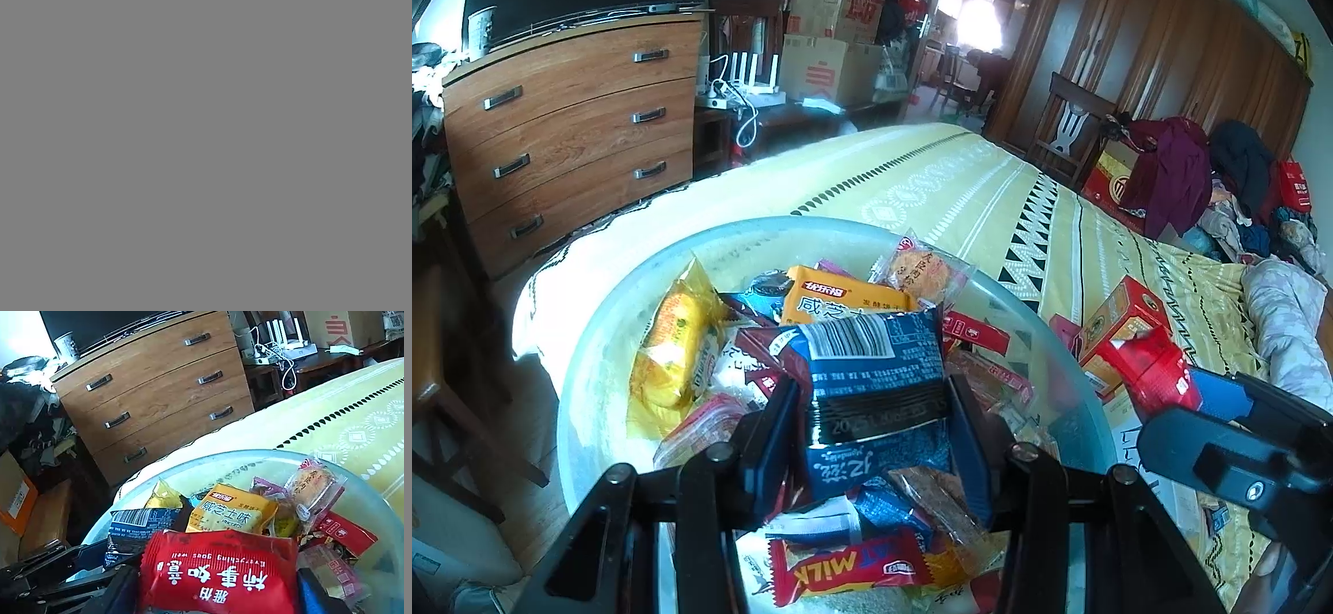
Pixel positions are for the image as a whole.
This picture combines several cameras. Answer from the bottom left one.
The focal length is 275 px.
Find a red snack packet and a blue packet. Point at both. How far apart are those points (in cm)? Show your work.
Red snack packet: at (216, 574), depth ≈ 10.3 cm
Blue packet: at (137, 530), depth ≈ 18.8 cm
Gap across the image ≈ 5.6 cm
Depth gap = 18.8 - 10.3 = 8.5 cm
Straight-line distance = √(gap across the image² + depth gap²) = √(5.6² + 8.5²) = 10.2 cm
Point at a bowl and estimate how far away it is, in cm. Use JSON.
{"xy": [390, 516], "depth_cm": 22.7}
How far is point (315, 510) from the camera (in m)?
0.269
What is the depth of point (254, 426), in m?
0.615
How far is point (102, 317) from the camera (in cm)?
93.9
